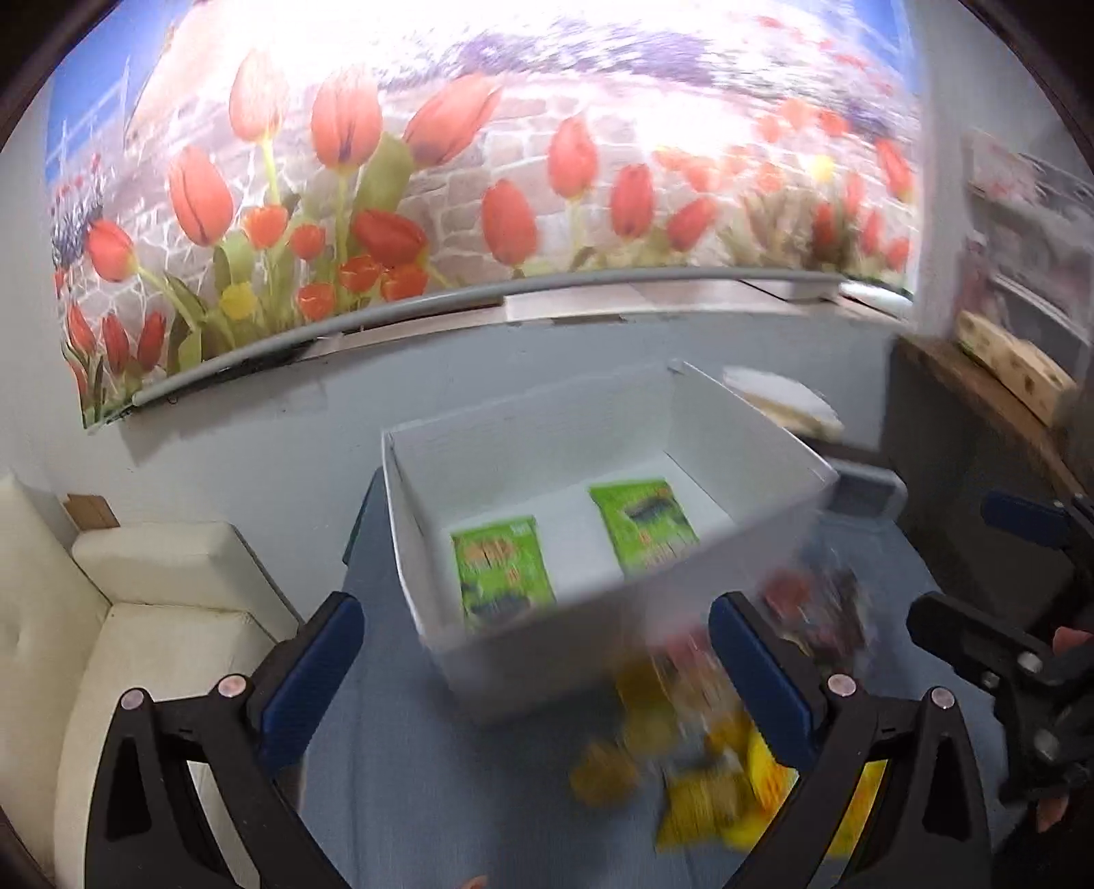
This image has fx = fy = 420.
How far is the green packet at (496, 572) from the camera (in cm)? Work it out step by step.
Physical size ≈ 7.0 cm
Edge pixels: (460, 582), (542, 561)
Apparent size = √((542 - 460)² + (582 - 561)²) = 85 px
Depth = focal length · physical size / apparent size = 420 · 7.0 / 85 = 34.6 cm
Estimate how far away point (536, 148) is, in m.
0.347
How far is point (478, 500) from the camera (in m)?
0.398
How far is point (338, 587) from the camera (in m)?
0.752
